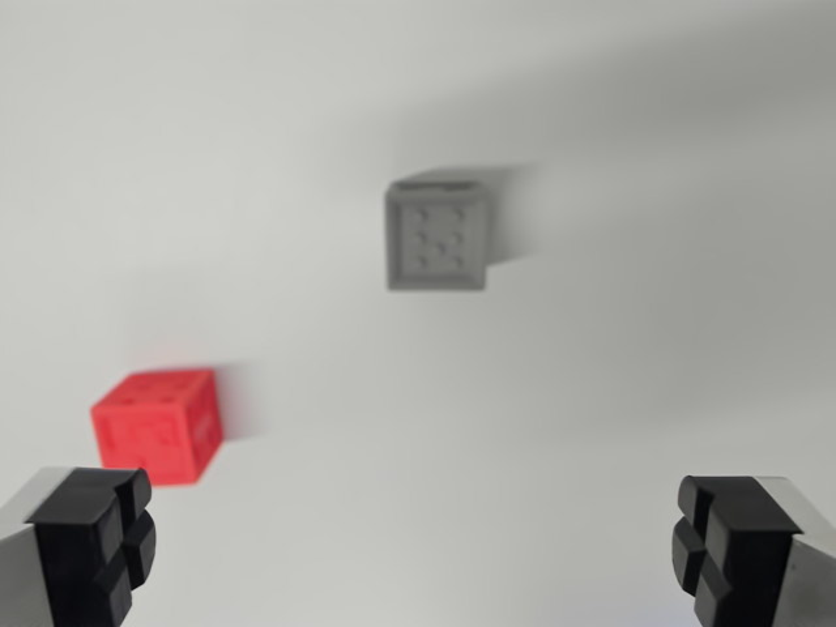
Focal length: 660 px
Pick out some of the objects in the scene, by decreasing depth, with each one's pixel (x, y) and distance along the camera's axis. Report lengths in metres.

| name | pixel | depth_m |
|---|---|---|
| red cube | [166, 425] | 0.389 |
| gray cube | [438, 231] | 0.356 |

